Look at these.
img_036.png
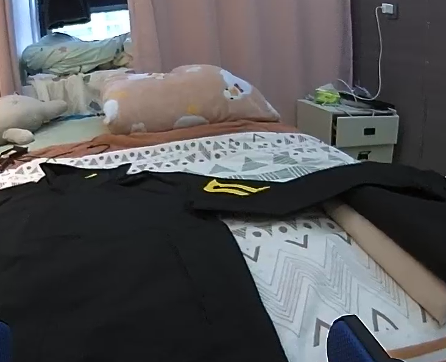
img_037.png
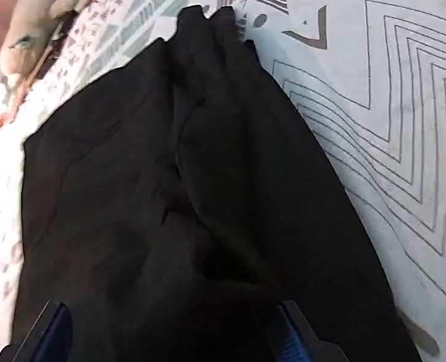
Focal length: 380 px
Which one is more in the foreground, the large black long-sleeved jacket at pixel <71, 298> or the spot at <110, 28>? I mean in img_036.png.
large black long-sleeved jacket at pixel <71, 298>
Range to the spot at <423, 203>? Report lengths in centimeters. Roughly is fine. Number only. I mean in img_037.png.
13
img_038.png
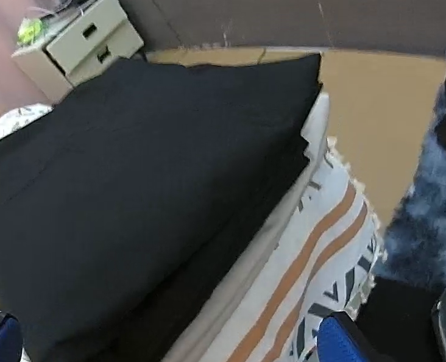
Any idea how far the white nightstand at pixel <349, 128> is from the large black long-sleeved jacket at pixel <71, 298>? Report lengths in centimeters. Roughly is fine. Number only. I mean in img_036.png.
155
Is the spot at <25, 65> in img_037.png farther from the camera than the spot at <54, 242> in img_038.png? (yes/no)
Yes
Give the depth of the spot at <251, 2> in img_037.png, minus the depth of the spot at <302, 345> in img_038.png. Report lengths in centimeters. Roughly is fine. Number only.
-10
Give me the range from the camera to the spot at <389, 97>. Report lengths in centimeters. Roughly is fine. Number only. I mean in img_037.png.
15
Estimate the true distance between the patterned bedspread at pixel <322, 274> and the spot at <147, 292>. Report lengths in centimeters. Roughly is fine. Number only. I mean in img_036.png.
24
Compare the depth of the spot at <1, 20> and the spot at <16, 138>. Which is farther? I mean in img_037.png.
spot at <1, 20>
